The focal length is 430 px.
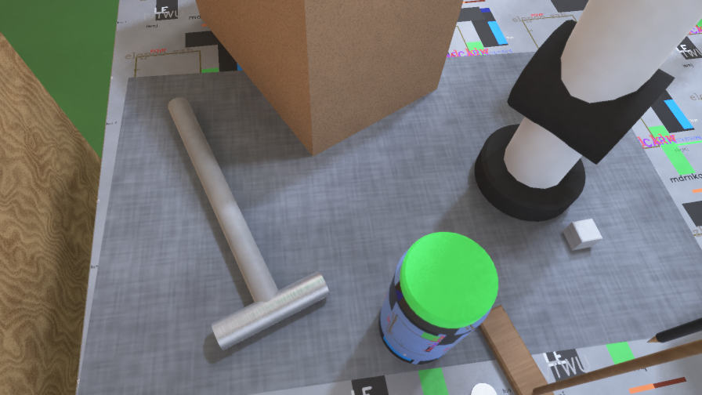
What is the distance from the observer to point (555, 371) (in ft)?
1.354

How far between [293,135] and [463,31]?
0.314 metres

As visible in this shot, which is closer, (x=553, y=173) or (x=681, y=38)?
(x=681, y=38)

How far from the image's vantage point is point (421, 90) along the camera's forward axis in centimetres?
56.5

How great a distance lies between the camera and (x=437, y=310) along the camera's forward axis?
28.8 cm

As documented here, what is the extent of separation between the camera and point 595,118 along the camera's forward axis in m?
0.355

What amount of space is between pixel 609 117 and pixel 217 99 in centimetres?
44.0

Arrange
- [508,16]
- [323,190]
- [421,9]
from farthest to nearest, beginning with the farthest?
[508,16], [323,190], [421,9]

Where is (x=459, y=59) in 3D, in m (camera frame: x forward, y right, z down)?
(0.618, 0.154, -0.196)

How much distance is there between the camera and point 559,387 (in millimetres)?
347

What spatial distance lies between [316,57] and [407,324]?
246 millimetres

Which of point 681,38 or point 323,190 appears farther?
point 323,190

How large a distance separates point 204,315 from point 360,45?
0.304 m

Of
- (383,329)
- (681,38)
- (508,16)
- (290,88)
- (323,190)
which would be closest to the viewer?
(681,38)

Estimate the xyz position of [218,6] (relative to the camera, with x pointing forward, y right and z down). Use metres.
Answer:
(0.539, -0.165, -0.237)

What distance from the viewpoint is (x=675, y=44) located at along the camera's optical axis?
29.5 centimetres

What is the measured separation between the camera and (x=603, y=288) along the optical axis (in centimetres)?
45.6

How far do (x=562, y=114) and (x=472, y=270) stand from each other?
0.171 metres

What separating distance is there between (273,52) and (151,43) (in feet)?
0.839

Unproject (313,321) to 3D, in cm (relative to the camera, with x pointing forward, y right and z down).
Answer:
(42.6, -3.6, 12.2)

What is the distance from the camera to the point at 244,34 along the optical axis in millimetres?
506

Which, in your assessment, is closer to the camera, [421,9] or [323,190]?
[421,9]

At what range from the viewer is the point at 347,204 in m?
0.493
